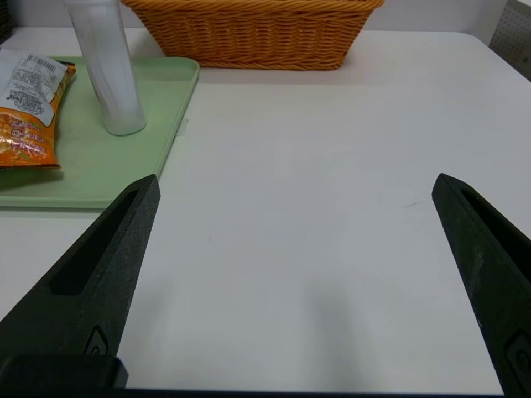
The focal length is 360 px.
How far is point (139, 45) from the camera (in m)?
0.508
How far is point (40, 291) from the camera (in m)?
0.072
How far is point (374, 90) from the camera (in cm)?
41.0
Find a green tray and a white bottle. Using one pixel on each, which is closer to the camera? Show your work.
Green tray: at (104, 161), depth ~ 30.5 cm
White bottle: at (104, 32), depth ~ 27.1 cm
Compare the depths: 27.1 < 30.5
Closer to the camera: white bottle
